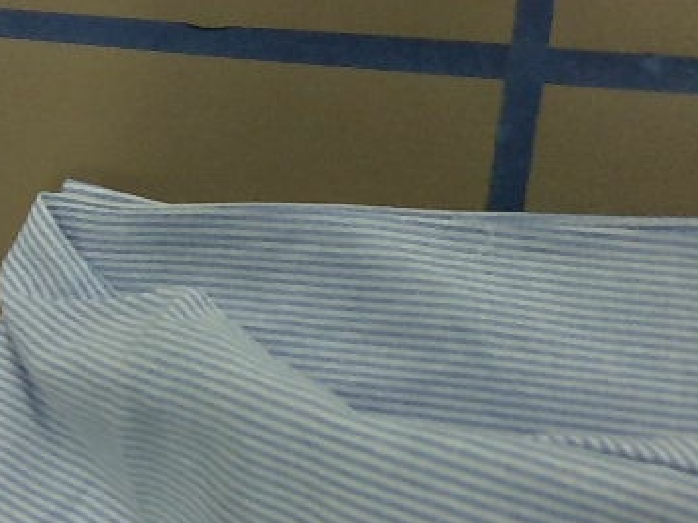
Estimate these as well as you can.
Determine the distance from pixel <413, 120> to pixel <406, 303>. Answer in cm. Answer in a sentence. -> The distance is about 5.4 centimetres.
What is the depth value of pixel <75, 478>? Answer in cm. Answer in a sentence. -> That's 25.5 centimetres.
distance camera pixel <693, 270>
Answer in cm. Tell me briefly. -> Maybe 21.9 centimetres.
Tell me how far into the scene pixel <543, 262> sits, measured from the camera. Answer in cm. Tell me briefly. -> Maybe 22.4 centimetres.
